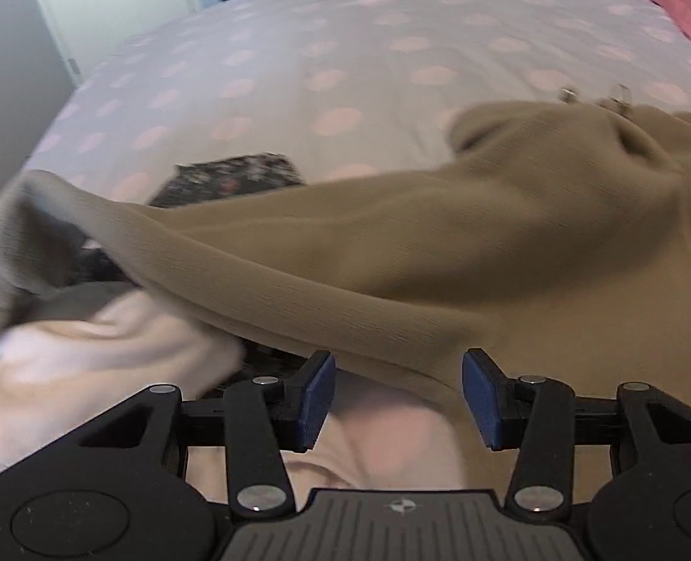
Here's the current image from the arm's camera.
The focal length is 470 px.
### what's the real distance the point at [489, 192] to the point at [501, 472]
(in millimetres) Reply in plain English.
Straight-line distance, the point at [489, 192] to the point at [501, 472]: 188 mm.

### Roughly how far is the point at [486, 343] from the point at [174, 100] in the actual scene in millimetres? Answer in a sentence.
The point at [486, 343] and the point at [174, 100] sit about 756 mm from each other.

### Is the point at [501, 472] less than 200 mm away from where the picture was taken?
No

